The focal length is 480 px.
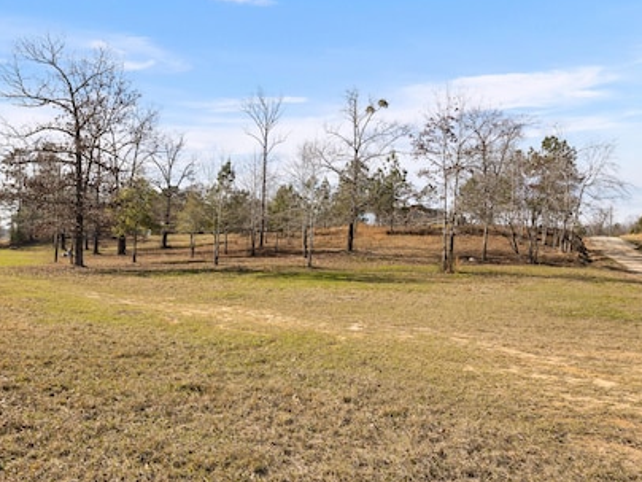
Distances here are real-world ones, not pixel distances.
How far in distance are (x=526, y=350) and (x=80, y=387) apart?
8040 mm

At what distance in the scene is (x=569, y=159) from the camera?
125 ft

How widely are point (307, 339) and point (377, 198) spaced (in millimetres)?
33273

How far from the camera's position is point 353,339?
9847 mm

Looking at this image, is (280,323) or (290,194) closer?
(280,323)

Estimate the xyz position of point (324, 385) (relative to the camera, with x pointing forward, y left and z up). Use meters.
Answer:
(6.70, -0.03, -2.05)

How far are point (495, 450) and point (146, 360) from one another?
4999 mm

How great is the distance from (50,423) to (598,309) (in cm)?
1477

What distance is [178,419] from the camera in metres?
5.08

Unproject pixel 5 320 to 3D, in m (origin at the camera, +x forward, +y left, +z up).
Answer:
(9.01, 6.57, -1.66)

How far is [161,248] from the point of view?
3976 cm

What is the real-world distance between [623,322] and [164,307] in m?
11.8

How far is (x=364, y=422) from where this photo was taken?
18.0ft

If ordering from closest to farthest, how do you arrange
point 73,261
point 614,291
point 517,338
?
point 517,338 → point 614,291 → point 73,261

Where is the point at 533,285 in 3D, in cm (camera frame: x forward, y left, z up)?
(2123, -864, -190)

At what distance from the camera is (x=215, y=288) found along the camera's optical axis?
17053mm

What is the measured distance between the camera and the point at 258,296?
15.6 metres

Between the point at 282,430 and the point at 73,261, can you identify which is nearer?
the point at 282,430

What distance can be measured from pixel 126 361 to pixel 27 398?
1883 millimetres

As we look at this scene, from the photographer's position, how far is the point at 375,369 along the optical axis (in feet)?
25.2

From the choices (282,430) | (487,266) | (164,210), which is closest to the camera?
(282,430)

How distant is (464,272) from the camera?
1017 inches

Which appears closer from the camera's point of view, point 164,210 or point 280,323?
point 280,323
